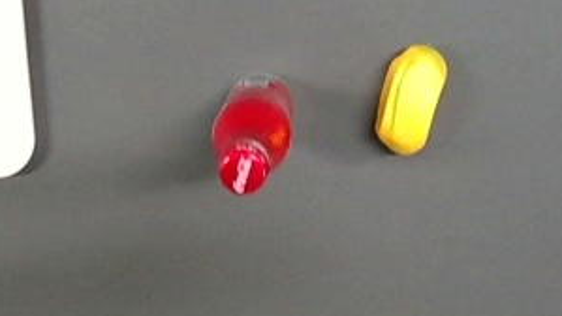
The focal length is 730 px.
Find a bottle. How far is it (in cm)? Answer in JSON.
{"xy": [252, 128], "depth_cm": 43.7}
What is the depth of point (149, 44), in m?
0.570
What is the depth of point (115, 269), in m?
0.618
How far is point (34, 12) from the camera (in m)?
0.566
